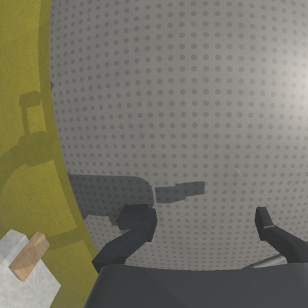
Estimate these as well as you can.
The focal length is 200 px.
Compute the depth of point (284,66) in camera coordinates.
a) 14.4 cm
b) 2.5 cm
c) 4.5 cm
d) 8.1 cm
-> a
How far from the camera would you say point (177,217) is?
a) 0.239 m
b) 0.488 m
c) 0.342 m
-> a
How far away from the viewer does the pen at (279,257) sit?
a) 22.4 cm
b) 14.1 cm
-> a
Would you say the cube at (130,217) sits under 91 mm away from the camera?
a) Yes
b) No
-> b
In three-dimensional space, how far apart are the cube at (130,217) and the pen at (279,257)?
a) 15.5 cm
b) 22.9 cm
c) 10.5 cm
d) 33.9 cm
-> b
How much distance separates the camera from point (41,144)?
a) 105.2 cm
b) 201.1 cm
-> a
